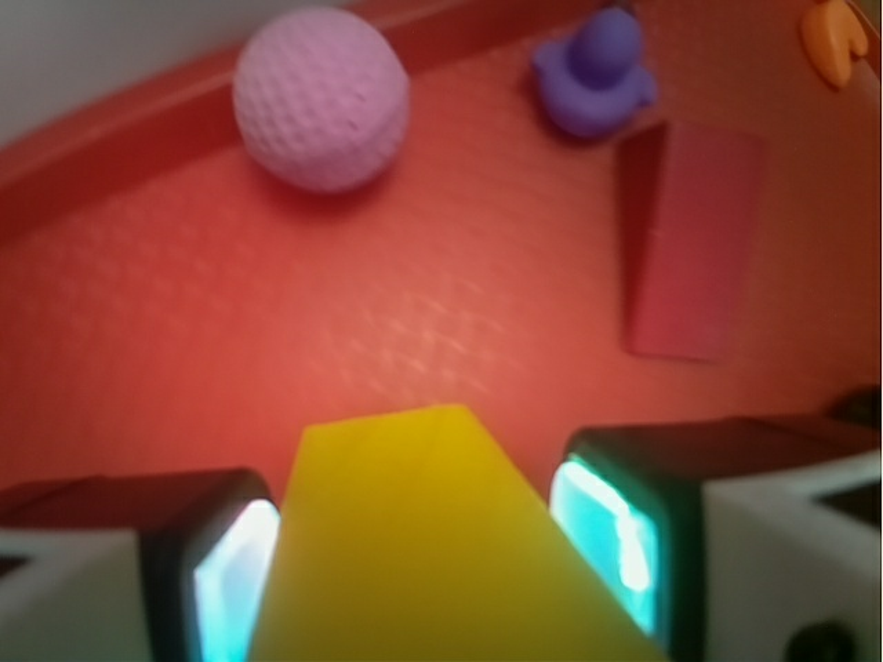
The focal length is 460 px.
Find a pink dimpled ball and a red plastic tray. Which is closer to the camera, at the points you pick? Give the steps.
Pink dimpled ball: at (320, 83), depth ≈ 8.5 cm
Red plastic tray: at (197, 309), depth ≈ 11.4 cm
Compare the depths: 8.5 < 11.4
Answer: pink dimpled ball
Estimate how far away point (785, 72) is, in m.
0.149
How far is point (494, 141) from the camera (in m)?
0.128
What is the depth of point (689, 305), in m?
0.116
